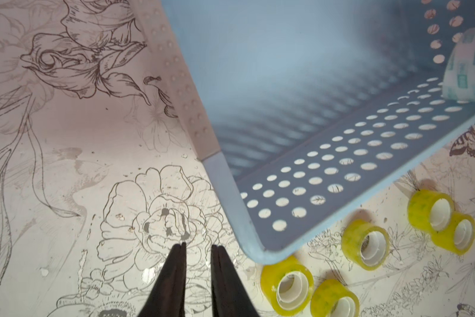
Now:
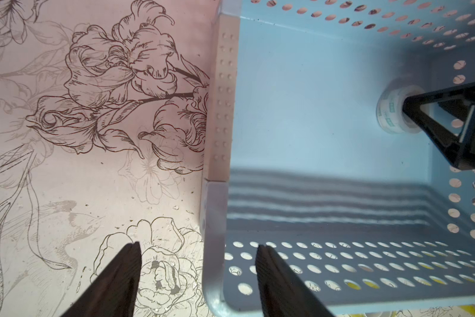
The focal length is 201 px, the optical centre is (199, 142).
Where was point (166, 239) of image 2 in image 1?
[175, 187]
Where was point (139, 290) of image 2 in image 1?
[150, 237]
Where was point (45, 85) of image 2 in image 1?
[40, 21]
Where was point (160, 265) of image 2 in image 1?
[170, 212]
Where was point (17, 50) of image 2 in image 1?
out of view
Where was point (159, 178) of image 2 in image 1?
[167, 126]
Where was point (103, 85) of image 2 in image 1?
[104, 23]
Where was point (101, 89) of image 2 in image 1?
[102, 28]
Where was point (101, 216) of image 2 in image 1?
[108, 164]
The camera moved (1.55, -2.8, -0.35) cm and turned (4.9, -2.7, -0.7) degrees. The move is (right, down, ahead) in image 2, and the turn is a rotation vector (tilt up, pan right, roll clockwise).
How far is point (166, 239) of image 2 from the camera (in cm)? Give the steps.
Same point in image 1: (175, 187)
Lens distortion: small, but non-square pixels can throw off triangulation
Depth ≈ 17.6 cm
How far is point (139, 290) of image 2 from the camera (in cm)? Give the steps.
Same point in image 1: (150, 237)
Lens distortion: small, but non-square pixels can throw off triangulation
Depth ≈ 17.1 cm
